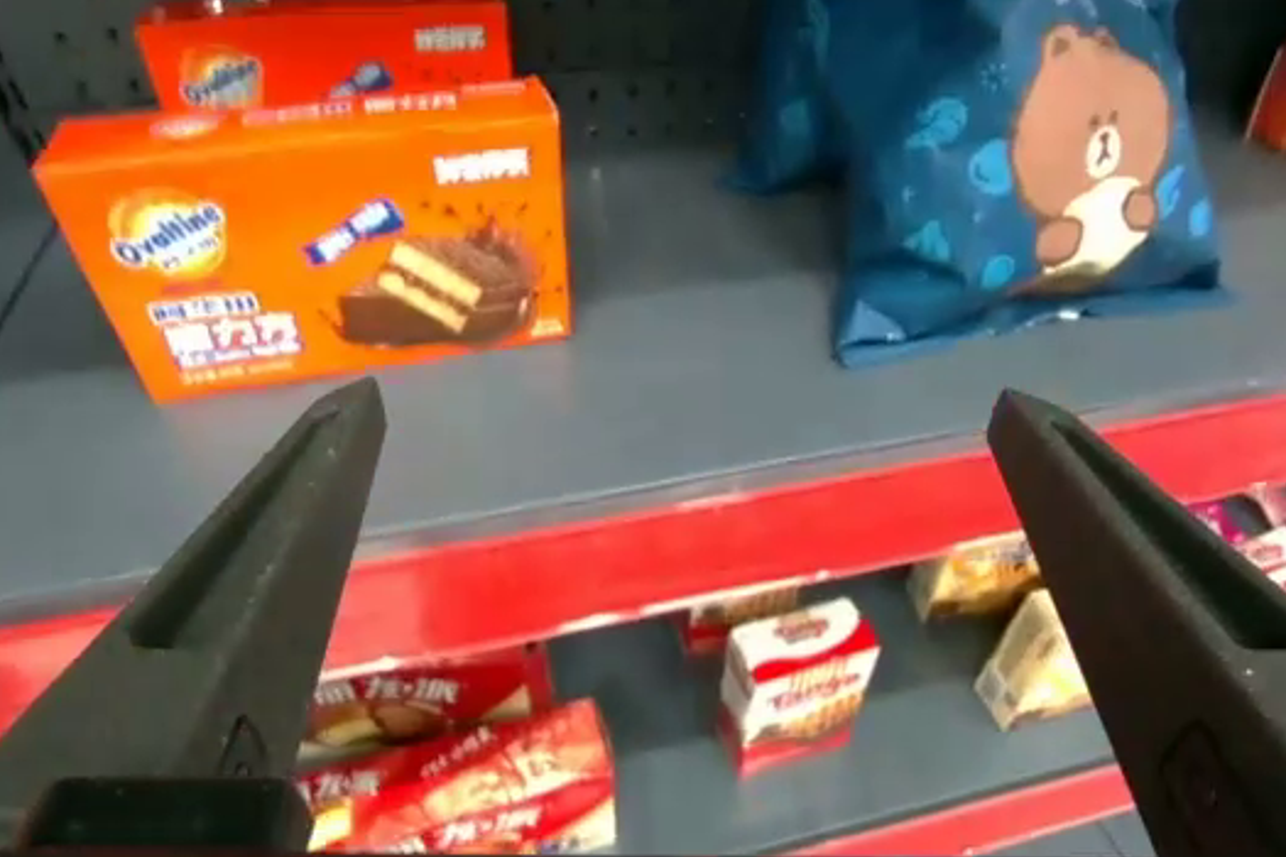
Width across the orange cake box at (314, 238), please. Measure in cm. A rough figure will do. Approx. 11 centimeters
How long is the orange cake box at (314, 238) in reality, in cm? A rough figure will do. Approx. 18 centimeters
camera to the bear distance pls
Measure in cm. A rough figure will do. Approx. 32 centimeters
